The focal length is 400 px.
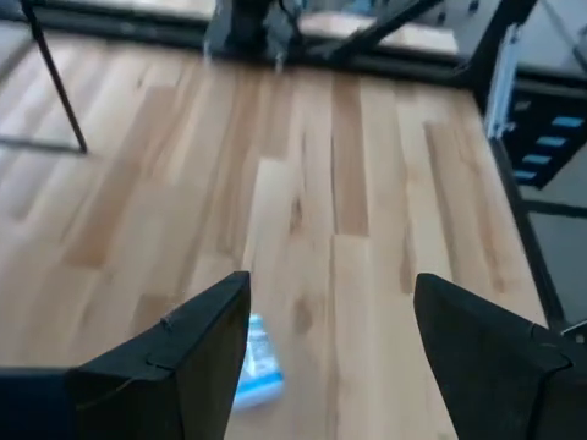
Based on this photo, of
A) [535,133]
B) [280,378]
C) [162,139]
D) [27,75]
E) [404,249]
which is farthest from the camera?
[535,133]

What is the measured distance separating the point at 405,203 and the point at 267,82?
0.28 metres

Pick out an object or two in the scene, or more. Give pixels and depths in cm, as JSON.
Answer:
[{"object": "bottle", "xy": [259, 362], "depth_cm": 30.4}]

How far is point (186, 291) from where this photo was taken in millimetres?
374

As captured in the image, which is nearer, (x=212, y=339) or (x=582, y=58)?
(x=212, y=339)

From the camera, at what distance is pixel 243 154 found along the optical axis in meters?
0.49

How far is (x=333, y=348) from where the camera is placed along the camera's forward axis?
35.5cm

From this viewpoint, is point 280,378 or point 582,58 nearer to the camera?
point 280,378

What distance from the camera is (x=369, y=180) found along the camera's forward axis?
1.593 feet

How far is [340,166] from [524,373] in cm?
44.2

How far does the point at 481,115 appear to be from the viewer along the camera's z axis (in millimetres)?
591

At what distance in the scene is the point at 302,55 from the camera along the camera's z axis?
60.0 centimetres

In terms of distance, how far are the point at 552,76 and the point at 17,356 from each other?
0.80 meters

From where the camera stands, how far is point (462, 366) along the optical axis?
0.265 feet

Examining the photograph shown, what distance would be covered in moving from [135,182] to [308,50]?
0.33m

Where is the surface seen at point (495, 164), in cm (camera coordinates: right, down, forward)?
(27.4, -7.5, 52.7)

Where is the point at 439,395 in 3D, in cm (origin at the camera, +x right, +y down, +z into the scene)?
(12.8, 15.3, 33.9)

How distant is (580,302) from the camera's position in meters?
1.39
